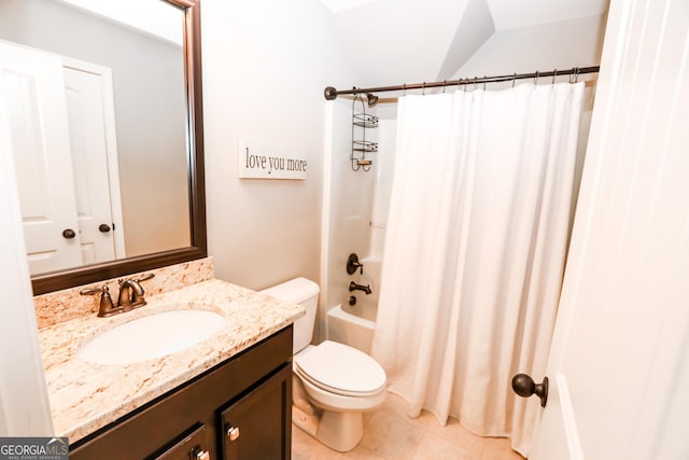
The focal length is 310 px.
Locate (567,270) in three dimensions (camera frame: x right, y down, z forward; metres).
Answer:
(0.51, 0.09, 0.70)

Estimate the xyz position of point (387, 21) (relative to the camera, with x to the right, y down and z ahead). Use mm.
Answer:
(255, -1252, 1832)

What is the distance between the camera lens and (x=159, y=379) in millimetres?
708

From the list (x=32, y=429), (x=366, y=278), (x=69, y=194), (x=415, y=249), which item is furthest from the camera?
(x=366, y=278)

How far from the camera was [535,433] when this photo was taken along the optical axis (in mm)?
799

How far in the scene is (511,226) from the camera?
1564mm

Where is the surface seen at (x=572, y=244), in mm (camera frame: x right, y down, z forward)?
(517, 32, 694)

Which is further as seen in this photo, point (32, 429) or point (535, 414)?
point (535, 414)

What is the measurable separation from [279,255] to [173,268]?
0.64 meters

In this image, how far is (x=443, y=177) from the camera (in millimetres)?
1692

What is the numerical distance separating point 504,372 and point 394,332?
62 centimetres

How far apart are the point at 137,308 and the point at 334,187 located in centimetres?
135

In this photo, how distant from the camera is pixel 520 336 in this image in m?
1.63

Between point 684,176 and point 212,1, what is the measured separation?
5.25 feet

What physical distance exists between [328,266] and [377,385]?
0.90 m

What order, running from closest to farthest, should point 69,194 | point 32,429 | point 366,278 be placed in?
point 32,429 → point 69,194 → point 366,278

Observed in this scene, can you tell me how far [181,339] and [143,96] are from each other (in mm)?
900

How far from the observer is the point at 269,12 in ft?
4.99

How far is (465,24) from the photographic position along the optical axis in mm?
1781

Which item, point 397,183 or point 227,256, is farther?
point 397,183

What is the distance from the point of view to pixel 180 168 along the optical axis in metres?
1.27

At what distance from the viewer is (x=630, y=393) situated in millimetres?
336
